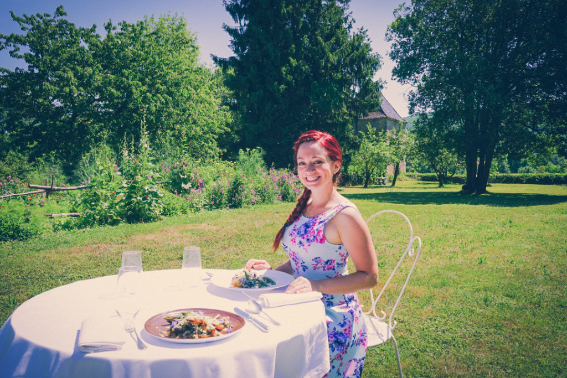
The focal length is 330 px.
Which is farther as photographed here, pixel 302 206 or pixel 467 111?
pixel 467 111

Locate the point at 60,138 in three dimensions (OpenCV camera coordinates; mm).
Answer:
(-16778, -3793, 24859)

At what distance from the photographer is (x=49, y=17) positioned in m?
23.9

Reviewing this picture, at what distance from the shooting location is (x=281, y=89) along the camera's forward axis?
21.5m

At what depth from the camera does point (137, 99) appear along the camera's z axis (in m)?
25.4

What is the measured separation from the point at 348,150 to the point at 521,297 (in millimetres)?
20434

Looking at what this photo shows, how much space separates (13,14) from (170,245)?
25.3m

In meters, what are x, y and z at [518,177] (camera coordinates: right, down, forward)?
(29.27, -1.45, 41.12)

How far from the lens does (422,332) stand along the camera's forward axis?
4035 mm

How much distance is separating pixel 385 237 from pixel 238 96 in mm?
16965

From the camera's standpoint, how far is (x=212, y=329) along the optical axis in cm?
128

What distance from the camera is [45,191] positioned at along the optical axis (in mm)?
9539

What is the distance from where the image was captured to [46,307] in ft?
5.05

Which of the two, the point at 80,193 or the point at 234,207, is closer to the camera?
the point at 80,193

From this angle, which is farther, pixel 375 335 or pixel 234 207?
pixel 234 207

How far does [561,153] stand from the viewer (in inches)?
819

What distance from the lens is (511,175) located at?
4225 cm

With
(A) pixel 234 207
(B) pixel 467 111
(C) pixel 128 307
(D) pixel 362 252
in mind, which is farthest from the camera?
(B) pixel 467 111

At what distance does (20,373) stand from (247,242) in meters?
6.67

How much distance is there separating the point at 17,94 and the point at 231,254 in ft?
83.3

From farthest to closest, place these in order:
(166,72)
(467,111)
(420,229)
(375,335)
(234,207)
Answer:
(166,72) > (467,111) > (234,207) > (420,229) > (375,335)

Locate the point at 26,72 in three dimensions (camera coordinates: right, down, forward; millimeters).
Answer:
(-18070, -8187, 23250)

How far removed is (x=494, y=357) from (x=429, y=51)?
77.0 ft
